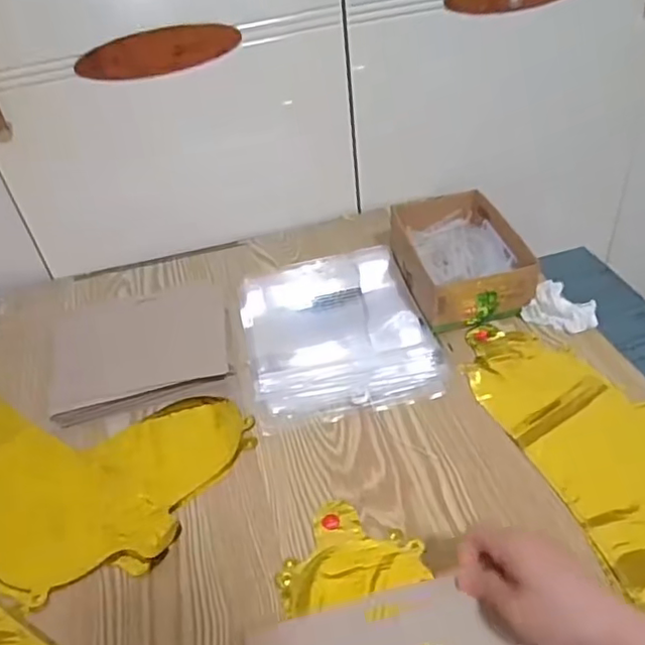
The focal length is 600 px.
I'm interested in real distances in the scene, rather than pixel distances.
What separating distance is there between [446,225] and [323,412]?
1.063 feet

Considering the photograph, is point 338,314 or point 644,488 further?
point 338,314

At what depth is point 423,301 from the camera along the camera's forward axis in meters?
0.702

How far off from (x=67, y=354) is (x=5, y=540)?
0.234 meters

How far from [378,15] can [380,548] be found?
2.196 ft

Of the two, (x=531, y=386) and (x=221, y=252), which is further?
(x=221, y=252)

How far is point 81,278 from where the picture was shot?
0.879m

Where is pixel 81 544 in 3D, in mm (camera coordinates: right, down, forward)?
(-215, 198, 536)

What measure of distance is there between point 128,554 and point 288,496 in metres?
0.147

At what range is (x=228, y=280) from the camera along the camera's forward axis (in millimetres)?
814

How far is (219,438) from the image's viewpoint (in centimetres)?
60.7

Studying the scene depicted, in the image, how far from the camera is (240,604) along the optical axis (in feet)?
1.581

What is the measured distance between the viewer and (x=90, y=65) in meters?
0.707

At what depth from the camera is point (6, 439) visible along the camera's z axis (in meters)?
0.633

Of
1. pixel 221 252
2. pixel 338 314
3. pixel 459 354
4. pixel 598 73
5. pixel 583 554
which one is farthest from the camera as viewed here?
pixel 598 73

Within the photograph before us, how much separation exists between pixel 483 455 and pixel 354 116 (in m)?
0.515

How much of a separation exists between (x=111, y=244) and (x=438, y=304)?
0.514m

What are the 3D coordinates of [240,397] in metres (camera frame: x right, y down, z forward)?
(-0.088, 0.081, 0.645)

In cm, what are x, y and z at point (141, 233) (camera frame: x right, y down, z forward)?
(-27.8, -13.7, 92.3)

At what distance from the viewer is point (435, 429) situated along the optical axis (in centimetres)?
59.3

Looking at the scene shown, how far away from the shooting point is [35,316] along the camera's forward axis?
0.770 metres

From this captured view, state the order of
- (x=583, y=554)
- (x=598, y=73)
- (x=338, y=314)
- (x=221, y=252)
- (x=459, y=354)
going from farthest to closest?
1. (x=598, y=73)
2. (x=221, y=252)
3. (x=338, y=314)
4. (x=459, y=354)
5. (x=583, y=554)

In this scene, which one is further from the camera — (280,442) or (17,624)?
(280,442)
